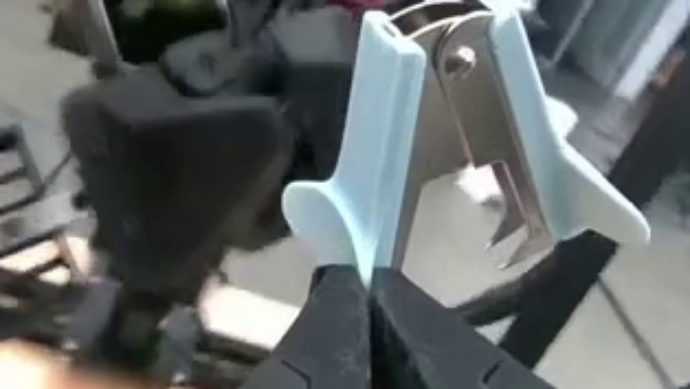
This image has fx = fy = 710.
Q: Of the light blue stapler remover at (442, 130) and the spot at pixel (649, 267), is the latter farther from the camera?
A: Yes
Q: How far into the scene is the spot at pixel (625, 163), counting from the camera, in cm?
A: About 62.5 cm.
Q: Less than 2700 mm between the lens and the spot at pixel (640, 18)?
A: No
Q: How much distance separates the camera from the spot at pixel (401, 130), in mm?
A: Around 108 mm.
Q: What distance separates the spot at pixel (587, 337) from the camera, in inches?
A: Looks like 122.6 in.
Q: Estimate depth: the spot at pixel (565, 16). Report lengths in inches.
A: 203.9 in or so.
